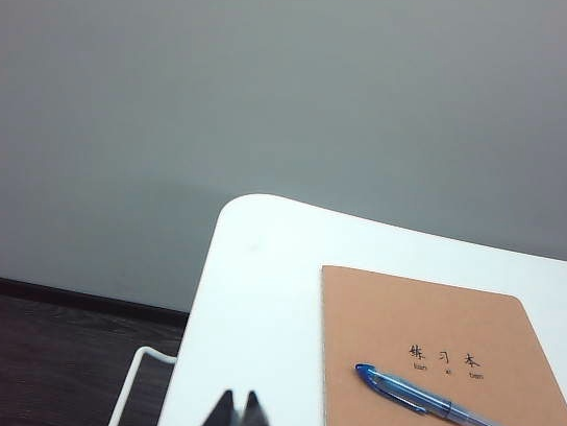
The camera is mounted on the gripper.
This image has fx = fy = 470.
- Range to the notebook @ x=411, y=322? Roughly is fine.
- 38 cm
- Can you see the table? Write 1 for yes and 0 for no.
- 1
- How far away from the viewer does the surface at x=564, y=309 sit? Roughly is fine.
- 42 cm
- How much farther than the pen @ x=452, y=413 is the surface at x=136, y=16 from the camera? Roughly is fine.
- 40 cm
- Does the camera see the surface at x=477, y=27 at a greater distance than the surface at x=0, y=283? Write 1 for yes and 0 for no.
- 0
